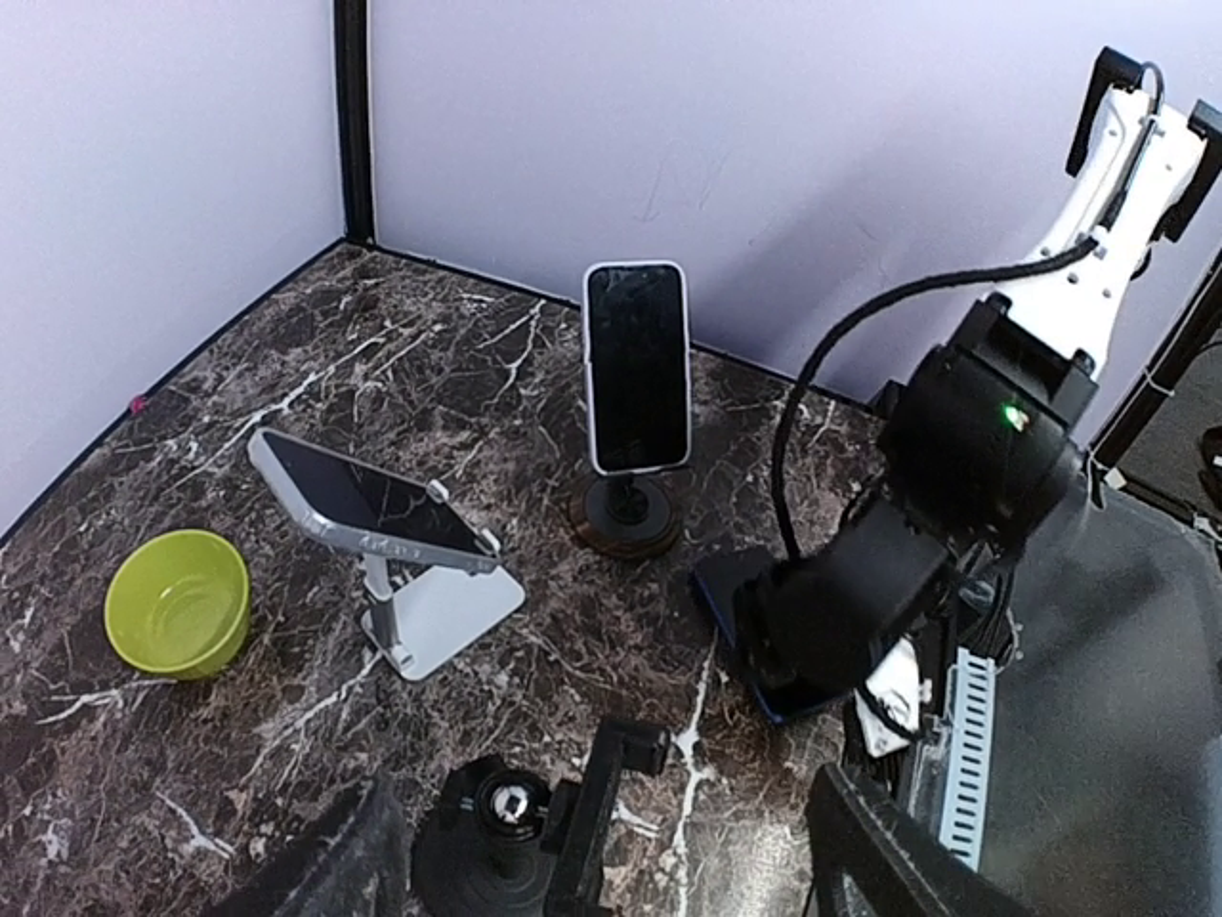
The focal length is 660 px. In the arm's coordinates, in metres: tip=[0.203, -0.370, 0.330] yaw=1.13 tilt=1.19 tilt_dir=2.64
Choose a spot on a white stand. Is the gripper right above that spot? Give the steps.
White stand: at (422, 621)
Spot straight below the gripper: (563, 887)
Offset right in the picture ≈ -0.090 m
Offset up in the picture ≈ 0.202 m
Picture right, in the arm's axes = (cos(yaw), sin(yaw)) = (cos(1.13), sin(1.13)) = (0.427, 0.904)
Picture up, in the arm's axes = (-sin(yaw), cos(yaw)) = (-0.904, 0.427)
Move = offset right × picture right + offset up × picture up = -0.090 × (0.427, 0.904) + 0.202 × (-0.904, 0.427) = (-0.221, 0.005) m
Target = tip + move = (0.203, -0.370) + (-0.221, 0.005) = (-0.018, -0.365) m
Distance to move = √((-0.221)² + 0.005²) = 0.221 m
Lined up (within 0.02 m)? 0.221 ≥ 0.02, so no
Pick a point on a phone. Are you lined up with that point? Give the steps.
Phone: at (634, 314)
Spot straight below the gripper: (563, 887)
Offset right in the picture ≈ 0.043 m
Offset up in the picture ≈ 0.356 m
Picture right, in the arm's axes = (cos(yaw), sin(yaw)) = (cos(1.13), sin(1.13)) = (0.427, 0.904)
Picture up, in the arm's axes = (-sin(yaw), cos(yaw)) = (-0.904, 0.427)
Move = offset right × picture right + offset up × picture up = 0.043 × (0.427, 0.904) + 0.356 × (-0.904, 0.427) = (-0.303, 0.191) m
Target = tip + move = (0.203, -0.370) + (-0.303, 0.191) = (-0.100, -0.179) m
Distance to move = √((-0.303)² + 0.191²) = 0.358 m
Lined up (within 0.02 m)? 0.358 ≥ 0.02, so no
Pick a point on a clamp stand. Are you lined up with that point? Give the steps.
Clamp stand: at (621, 514)
Spot straight below the gripper: (563, 887)
Offset right in the picture ≈ 0.054 m
Offset up in the picture ≈ 0.308 m
Picture right, in the arm's axes = (cos(yaw), sin(yaw)) = (cos(1.13), sin(1.13)) = (0.427, 0.904)
Picture up, in the arm's axes = (-sin(yaw), cos(yaw)) = (-0.904, 0.427)
Move = offset right × picture right + offset up × picture up = 0.054 × (0.427, 0.904) + 0.308 × (-0.904, 0.427) = (-0.255, 0.180) m
Target = tip + move = (0.203, -0.370) + (-0.255, 0.180) = (-0.052, -0.190) m
Distance to move = √((-0.255)² + 0.180²) = 0.312 m
Lined up (within 0.02 m)? 0.312 ≥ 0.02, so no
